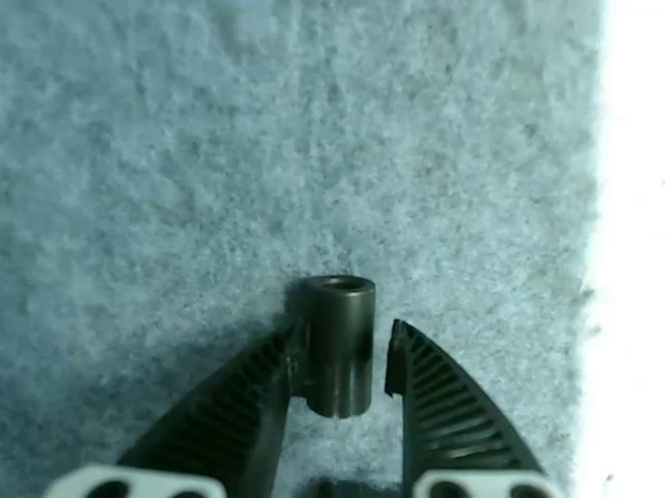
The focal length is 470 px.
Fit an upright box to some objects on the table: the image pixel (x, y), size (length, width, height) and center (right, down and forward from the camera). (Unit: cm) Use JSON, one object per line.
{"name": "dark metal cylinder", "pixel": [340, 309], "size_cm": [3.3, 1.6, 1.7], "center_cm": [0.1, 2.4, 12.2]}

